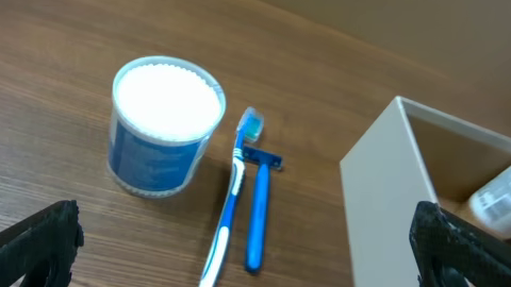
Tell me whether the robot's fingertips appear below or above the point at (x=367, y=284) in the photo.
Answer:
above
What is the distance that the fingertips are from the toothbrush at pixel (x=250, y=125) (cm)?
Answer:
approximately 26.5 cm
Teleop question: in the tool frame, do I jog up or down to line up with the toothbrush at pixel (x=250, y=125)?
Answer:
down
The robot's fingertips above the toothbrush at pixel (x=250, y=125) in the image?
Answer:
no
